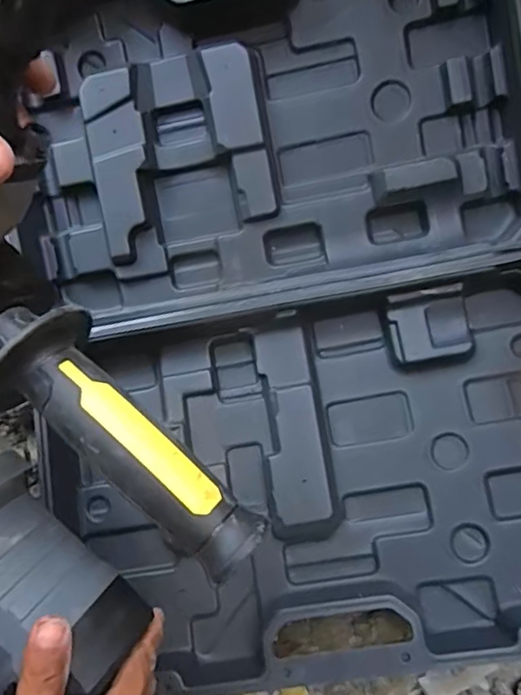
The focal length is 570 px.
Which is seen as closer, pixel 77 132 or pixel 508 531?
pixel 508 531

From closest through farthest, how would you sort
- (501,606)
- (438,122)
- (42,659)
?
1. (42,659)
2. (501,606)
3. (438,122)

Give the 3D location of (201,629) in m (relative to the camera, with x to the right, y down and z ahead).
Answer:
(-0.058, 0.281, 0.559)

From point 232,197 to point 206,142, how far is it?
0.219 ft

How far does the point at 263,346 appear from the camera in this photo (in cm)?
59.8

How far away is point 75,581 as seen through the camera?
13.42 inches

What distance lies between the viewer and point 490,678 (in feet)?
2.01

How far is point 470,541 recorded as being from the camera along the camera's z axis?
0.55 m

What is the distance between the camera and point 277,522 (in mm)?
553

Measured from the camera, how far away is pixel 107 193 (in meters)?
0.61

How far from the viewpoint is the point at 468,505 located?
558 millimetres

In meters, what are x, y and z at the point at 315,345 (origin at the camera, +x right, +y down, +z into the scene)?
(0.060, -0.002, 0.610)

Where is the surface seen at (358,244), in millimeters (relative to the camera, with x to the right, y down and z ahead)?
(103, -107, 600)

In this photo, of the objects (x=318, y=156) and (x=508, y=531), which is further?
(x=318, y=156)

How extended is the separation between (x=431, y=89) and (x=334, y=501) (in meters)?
0.43

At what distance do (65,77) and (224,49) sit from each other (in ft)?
0.59

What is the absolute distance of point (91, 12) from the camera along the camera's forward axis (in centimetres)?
60.4

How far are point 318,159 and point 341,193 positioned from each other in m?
0.04

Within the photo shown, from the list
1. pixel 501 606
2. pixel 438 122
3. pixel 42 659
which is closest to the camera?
pixel 42 659

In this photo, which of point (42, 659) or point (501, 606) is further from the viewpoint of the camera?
point (501, 606)

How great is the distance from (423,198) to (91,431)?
0.46 meters

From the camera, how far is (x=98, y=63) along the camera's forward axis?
63.1 cm

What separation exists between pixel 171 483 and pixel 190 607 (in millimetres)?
379
